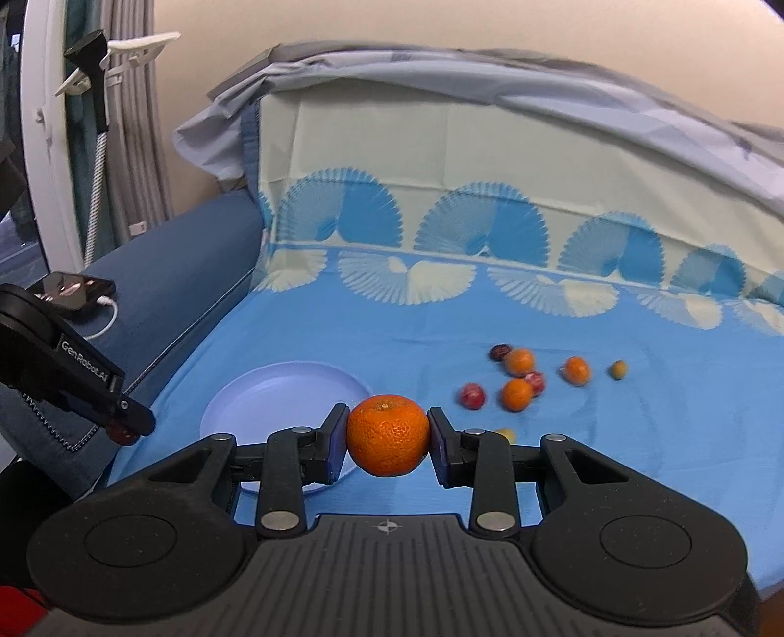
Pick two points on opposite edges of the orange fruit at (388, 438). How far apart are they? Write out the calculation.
Physical span ≈ 3.0 cm
Opposite edges: (388, 395), (388, 477)
Span in the image = 477 − 395 = 82 px
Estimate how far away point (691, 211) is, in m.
0.582
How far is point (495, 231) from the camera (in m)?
0.691
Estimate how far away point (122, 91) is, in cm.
64.0
